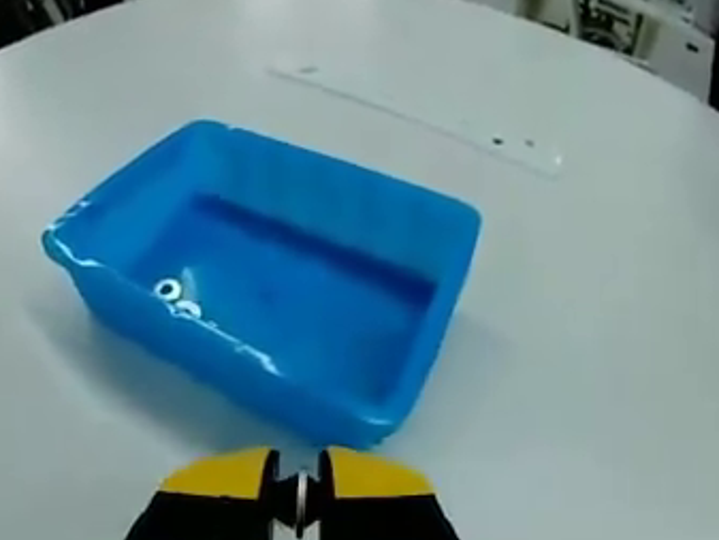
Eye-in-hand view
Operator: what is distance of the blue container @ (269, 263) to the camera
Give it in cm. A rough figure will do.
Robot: Maybe 23 centimetres.
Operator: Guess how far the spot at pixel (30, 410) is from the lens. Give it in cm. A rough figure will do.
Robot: Depth: 16 centimetres.
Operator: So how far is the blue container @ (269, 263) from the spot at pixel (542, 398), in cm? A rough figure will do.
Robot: Somewhere around 16 centimetres.
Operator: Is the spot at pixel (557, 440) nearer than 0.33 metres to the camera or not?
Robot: Yep.
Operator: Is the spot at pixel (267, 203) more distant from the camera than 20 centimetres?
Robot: Yep.
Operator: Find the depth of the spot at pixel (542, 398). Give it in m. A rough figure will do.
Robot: It's roughly 0.20 metres from the lens.
